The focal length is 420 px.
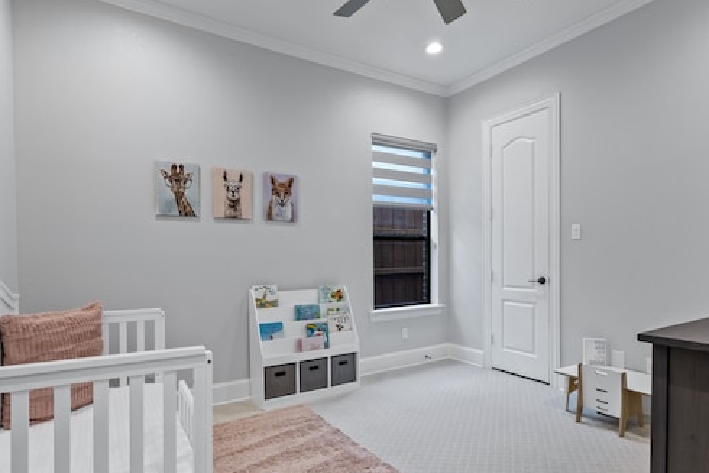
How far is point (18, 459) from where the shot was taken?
3.24 ft

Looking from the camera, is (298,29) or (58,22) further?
(298,29)

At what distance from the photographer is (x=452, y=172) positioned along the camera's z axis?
4190 mm

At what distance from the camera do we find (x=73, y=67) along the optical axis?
2543 mm

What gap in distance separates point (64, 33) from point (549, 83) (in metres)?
3.35

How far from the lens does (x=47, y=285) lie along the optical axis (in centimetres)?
243

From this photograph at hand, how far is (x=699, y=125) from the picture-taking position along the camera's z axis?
2.50 metres

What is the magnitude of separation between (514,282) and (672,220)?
4.07 ft

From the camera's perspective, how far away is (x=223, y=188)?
9.84 ft

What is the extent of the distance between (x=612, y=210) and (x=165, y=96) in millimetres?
3159

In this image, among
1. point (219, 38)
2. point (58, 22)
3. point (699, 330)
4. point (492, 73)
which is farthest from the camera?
point (492, 73)

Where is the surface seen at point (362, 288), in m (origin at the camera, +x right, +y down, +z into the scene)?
(0.07, 0.47, 3.68)

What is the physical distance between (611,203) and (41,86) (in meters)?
3.70

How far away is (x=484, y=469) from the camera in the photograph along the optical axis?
79.5 inches

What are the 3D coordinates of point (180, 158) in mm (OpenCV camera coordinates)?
(-1190, -528, 2858)

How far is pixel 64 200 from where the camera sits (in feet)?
8.15

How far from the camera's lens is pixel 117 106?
2671mm

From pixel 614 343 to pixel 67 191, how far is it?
3.70m

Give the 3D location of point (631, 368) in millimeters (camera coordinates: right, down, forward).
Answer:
(1873, 894, 2774)

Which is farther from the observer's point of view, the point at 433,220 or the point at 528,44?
the point at 433,220

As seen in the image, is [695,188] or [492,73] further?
[492,73]

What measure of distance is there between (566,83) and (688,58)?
77cm

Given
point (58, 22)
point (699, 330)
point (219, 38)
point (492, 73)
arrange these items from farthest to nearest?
point (492, 73)
point (219, 38)
point (58, 22)
point (699, 330)
